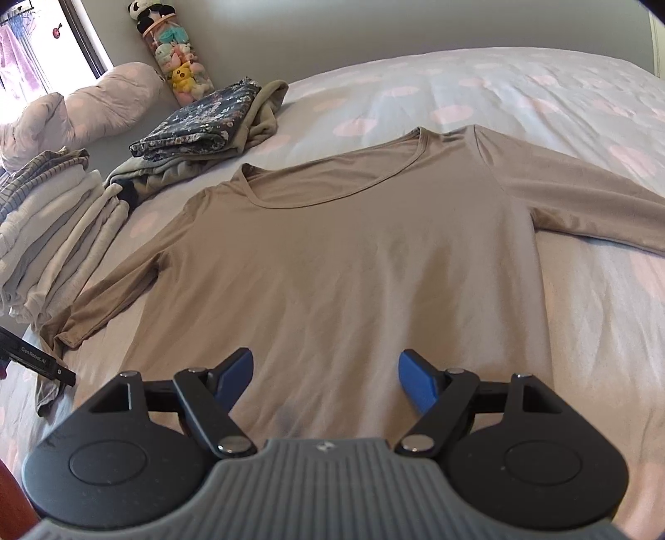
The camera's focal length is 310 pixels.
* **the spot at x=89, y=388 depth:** 25.7 cm
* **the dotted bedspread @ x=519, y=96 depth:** 37.6 cm
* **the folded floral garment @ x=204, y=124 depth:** 49.4 cm
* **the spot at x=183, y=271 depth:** 32.2 cm
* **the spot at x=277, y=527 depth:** 3.6 cm
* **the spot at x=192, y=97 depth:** 166.7 cm
